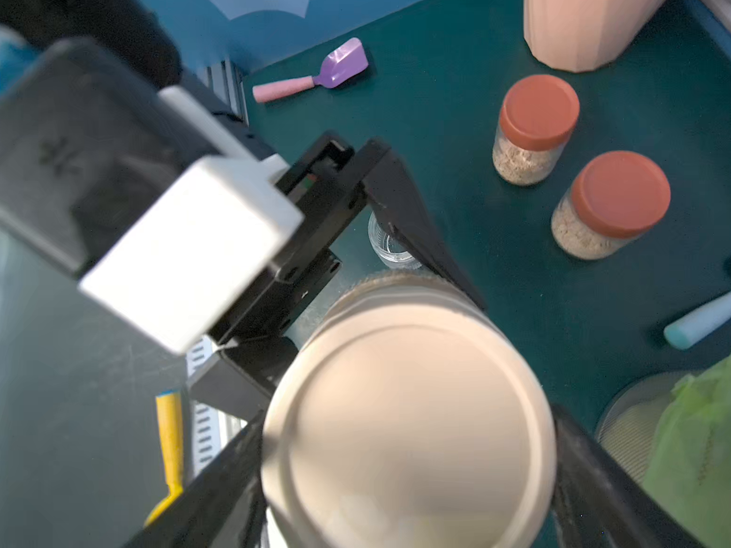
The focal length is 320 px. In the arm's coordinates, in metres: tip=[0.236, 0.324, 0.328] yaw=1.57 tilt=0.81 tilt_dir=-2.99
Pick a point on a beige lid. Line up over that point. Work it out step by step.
Beige lid: at (406, 437)
Spot straight below the gripper: (401, 428)
Offset right in the image ≈ 0.003 m
Offset up in the image ≈ 0.000 m
Image right, in the arm's axes = (cos(yaw), sin(yaw)) = (cos(1.57), sin(1.57)) = (0.001, 1.000)
Image up, in the arm's axes = (-sin(yaw), cos(yaw)) = (-1.000, 0.001)
Move = offset right * image right + offset up * image up = 0.003 * (0.001, 1.000) + 0.000 * (-1.000, 0.001) = (0.000, 0.003) m
Goal = tip + move = (0.236, 0.324) + (0.000, 0.003) = (0.236, 0.327) m
Length of the move = sqrt(0.000^2 + 0.003^2) = 0.003 m
Lined up before the move (within 0.02 m)? 0.003 < 0.02, so yes
